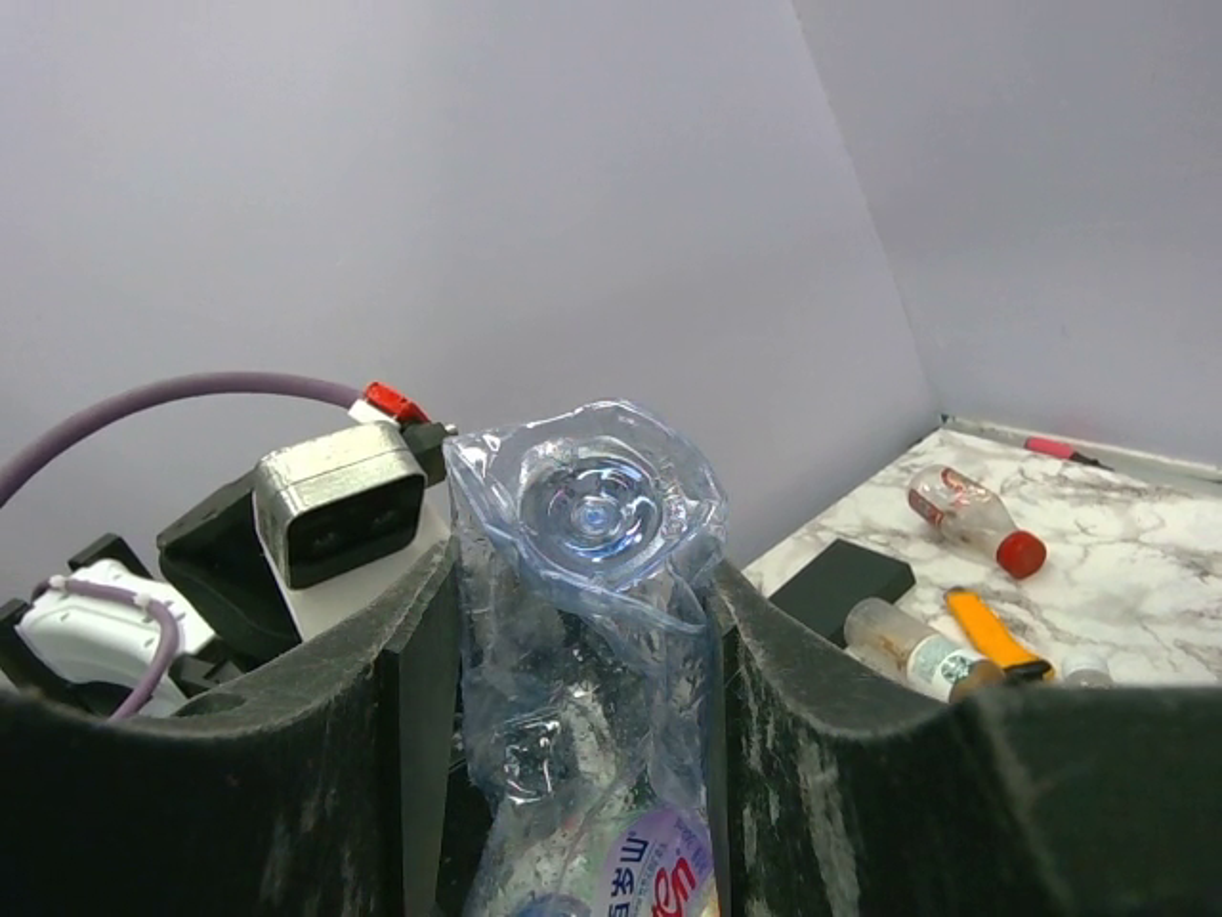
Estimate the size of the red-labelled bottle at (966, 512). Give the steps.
Actual size ≈ 14.7 cm
Edge pixels: (913, 481), (1045, 559)
Apparent size = √((1045 - 913)² + (559 - 481)²) = 153 px
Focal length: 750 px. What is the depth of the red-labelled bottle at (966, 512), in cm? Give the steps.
Depth = focal length × actual size / apparent size = 750 × 14.7 / 153 = 72.1 cm
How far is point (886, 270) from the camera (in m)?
0.927
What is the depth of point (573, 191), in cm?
76.0
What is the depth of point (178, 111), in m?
0.618
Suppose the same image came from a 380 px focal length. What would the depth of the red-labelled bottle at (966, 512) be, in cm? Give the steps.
Depth = focal length × actual size / apparent size = 380 × 14.7 / 153 = 36.5 cm
